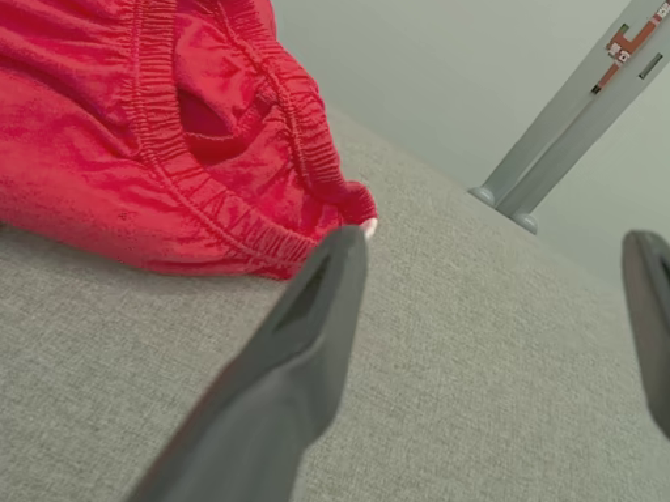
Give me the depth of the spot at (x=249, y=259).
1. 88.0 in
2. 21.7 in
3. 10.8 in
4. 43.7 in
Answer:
3
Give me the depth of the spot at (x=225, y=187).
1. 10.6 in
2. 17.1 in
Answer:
1
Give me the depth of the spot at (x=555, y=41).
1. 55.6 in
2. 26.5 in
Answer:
2
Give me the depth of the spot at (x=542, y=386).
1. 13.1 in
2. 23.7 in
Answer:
1
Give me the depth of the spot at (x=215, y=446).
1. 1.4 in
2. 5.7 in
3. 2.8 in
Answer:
3
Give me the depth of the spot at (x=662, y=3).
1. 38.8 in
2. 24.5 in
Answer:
2
